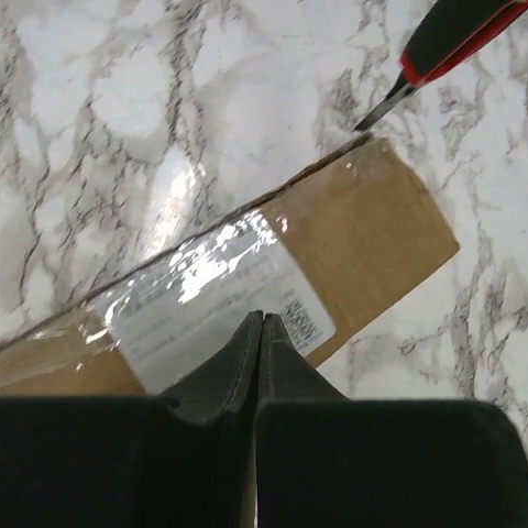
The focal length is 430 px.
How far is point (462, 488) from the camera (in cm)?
2.9
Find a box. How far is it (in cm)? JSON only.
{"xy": [325, 252], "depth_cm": 17.4}
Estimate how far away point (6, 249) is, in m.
0.220
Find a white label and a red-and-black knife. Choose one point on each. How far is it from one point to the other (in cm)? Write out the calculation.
White label: at (175, 314), depth ~ 15.1 cm
Red-and-black knife: at (457, 28), depth ~ 13.7 cm
Gap in the image plane ~ 13.2 cm
Depth gap = 15.1 - 13.7 = 1.4 cm
Straight-line distance = sqrt(gap in the image plane**2 + depth gap**2) = sqrt(13.2**2 + 1.4**2) = 13.3 cm
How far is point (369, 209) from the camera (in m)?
0.181
